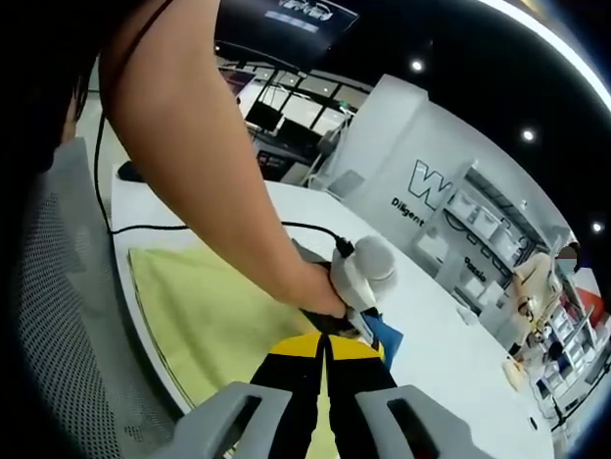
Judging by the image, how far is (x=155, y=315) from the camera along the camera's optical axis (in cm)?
18.1

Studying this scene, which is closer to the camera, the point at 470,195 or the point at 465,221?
the point at 465,221

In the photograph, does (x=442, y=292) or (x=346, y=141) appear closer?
(x=442, y=292)

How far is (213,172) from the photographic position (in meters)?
0.123

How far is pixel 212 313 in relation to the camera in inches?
9.21

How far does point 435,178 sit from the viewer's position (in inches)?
89.56

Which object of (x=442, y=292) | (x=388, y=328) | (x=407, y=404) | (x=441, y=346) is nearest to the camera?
(x=407, y=404)

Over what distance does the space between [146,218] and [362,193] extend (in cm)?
277.6

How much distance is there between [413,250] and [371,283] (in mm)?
2083

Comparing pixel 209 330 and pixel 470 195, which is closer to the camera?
pixel 209 330

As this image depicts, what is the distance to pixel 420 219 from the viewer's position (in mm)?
2421

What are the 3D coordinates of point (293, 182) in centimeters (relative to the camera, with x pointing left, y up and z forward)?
(16.9, 63.2, 276.0)

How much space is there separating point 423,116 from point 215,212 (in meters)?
3.149

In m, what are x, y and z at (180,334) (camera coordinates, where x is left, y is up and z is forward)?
(0.145, -0.117, 0.182)

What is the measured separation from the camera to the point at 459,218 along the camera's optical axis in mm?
1642

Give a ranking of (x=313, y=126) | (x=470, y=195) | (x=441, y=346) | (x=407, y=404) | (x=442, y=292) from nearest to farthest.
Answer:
(x=407, y=404)
(x=441, y=346)
(x=442, y=292)
(x=470, y=195)
(x=313, y=126)

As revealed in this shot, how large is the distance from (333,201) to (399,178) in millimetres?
1795

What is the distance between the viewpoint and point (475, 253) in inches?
79.44

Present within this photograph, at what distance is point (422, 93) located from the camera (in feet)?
6.631

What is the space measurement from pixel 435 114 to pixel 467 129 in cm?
51.5

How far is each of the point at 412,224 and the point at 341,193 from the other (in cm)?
107.4

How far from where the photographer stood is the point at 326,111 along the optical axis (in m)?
3.500

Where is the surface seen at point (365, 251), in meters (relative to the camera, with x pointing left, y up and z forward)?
(-0.060, -0.022, 0.201)
